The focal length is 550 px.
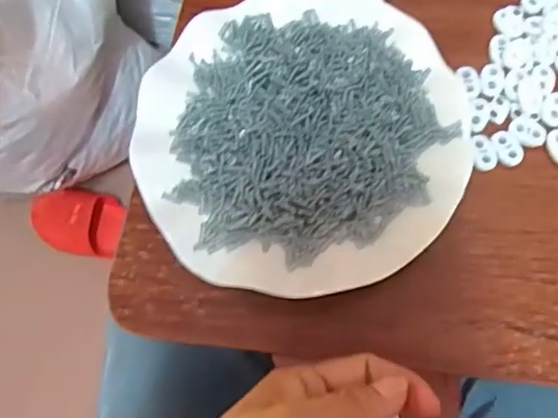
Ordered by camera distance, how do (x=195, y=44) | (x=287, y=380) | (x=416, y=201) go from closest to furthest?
(x=287, y=380), (x=416, y=201), (x=195, y=44)

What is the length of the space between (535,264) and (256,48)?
0.206m

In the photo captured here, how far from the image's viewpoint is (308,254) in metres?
0.294

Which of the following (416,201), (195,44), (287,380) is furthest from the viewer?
(195,44)

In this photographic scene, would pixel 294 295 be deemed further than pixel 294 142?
No

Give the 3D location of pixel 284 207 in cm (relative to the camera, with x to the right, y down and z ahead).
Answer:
(0.4, -0.1, 30.4)

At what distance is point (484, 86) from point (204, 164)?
17.7 centimetres

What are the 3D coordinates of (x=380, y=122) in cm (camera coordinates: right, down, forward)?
(5.9, -5.0, 31.2)

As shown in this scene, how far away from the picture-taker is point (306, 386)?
261 mm

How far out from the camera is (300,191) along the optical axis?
0.308 meters

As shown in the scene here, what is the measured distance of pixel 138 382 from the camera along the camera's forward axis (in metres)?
0.420

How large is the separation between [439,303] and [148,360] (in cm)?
22.6

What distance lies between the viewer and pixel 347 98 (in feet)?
1.044

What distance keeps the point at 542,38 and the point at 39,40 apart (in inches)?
21.09

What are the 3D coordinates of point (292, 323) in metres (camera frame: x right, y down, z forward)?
(0.008, 0.061, 0.305)

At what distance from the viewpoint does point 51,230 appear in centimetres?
88.2

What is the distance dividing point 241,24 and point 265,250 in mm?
143

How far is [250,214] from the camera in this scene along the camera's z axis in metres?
0.303

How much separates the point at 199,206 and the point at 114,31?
20.50 inches

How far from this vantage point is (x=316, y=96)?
1.050ft

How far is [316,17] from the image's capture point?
1.110 ft
